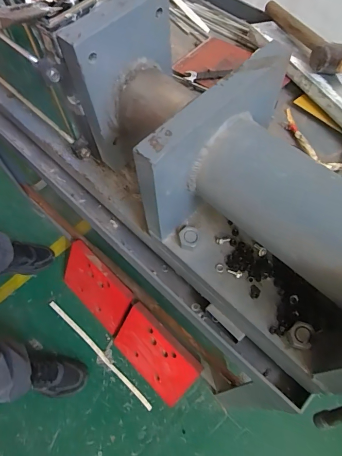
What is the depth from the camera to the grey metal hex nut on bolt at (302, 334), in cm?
36.1
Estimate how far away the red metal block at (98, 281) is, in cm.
113.1
